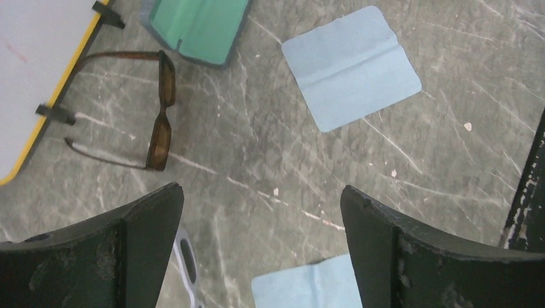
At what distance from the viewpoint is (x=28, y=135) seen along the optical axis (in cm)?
34.3

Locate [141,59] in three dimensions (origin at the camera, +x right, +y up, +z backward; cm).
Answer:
(-17.7, 13.1, -37.6)

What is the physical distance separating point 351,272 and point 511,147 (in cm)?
24.0

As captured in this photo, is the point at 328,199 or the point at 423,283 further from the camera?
the point at 328,199

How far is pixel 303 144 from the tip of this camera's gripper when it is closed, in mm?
201

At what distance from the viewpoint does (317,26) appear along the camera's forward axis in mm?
363

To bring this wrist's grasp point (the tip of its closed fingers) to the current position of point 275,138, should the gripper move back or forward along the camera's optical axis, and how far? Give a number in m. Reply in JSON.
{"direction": "forward", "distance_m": 0.197}

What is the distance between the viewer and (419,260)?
0.230 ft

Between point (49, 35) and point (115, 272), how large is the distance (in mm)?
380

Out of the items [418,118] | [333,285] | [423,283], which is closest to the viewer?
[423,283]

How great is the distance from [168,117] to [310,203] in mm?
213

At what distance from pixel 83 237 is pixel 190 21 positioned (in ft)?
1.151

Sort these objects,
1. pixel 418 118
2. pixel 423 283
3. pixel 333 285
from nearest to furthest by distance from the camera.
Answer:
pixel 423 283, pixel 333 285, pixel 418 118

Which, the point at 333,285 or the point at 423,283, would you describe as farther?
the point at 333,285

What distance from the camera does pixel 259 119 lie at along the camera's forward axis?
351mm

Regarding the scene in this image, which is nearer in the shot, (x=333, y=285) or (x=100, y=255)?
(x=100, y=255)

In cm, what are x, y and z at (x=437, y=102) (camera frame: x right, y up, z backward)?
(20.3, 6.6, -33.7)

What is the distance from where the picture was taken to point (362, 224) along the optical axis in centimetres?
11.4

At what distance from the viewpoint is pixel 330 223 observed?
0.327 metres

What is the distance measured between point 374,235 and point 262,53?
0.314m

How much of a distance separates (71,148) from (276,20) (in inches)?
12.24

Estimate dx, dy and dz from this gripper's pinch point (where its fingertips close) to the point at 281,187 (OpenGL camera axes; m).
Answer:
(0.018, -0.021, -0.188)

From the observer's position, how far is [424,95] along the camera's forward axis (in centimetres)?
34.0

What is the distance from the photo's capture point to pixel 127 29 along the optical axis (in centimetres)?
38.4

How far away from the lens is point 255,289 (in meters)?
0.323

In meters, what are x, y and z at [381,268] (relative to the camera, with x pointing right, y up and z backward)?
(0.038, -0.039, -0.094)

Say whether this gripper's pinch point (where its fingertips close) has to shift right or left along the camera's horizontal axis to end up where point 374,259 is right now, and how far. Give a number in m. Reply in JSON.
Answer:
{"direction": "right", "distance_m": 0.043}
